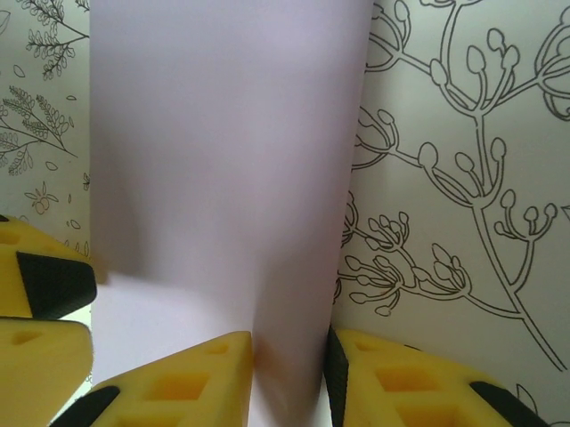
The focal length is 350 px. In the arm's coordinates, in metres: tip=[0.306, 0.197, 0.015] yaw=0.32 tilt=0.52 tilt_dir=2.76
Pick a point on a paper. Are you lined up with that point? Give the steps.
Paper: pixel (223, 160)
Where the gripper would land: (295, 342)
Error right in the picture ≈ -0.020 m
Error up in the picture ≈ 0.050 m
Picture right, in the arm's axes = (cos(yaw), sin(yaw)) = (cos(0.32), sin(0.32)) = (0.949, 0.315)
Picture up, in the arm's axes = (-sin(yaw), cos(yaw)) = (-0.315, 0.949)
Move = error right × picture right + error up × picture up = -0.020 × (0.949, 0.315) + 0.050 × (-0.315, 0.949) = (-0.035, 0.041) m
New position = tip + move = (0.306, 0.197) + (-0.035, 0.041) = (0.271, 0.238) m
Length of the move = √((-0.035)² + 0.041²) = 0.054 m
Lined up (within 0.02 m)? 0.054 ≥ 0.02, so no
